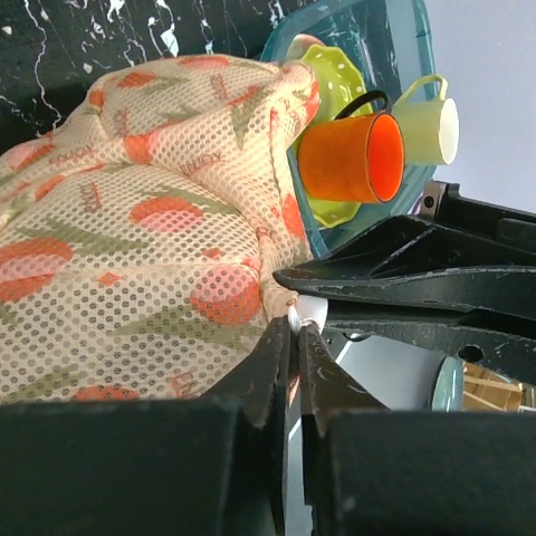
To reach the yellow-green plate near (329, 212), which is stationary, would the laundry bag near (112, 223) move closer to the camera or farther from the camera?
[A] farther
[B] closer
A
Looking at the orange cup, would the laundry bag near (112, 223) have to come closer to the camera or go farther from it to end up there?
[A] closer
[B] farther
B
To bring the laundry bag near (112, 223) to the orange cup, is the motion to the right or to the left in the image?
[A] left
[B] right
B
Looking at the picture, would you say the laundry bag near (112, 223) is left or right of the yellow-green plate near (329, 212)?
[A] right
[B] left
B
